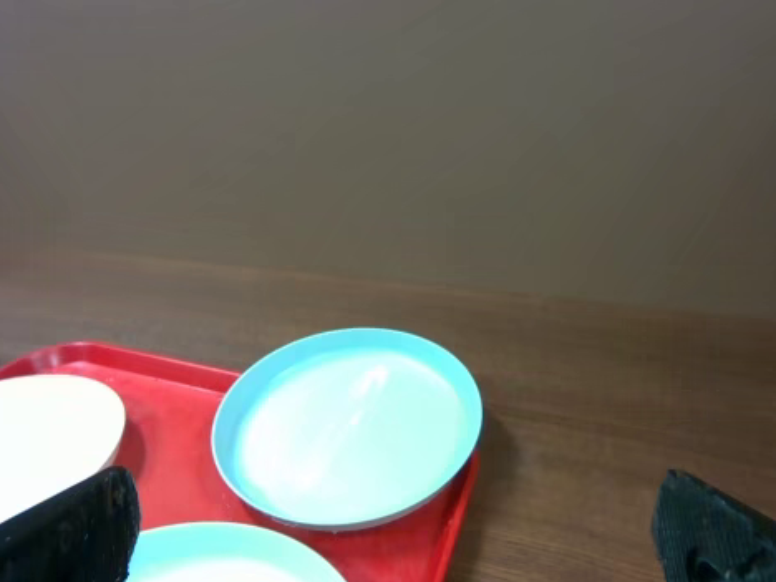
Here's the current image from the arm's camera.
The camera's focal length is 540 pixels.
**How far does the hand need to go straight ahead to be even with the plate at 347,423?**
About 24.6 centimeters.

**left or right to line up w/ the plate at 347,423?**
Left.

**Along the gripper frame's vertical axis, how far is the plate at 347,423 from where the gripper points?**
17.6 centimeters down.

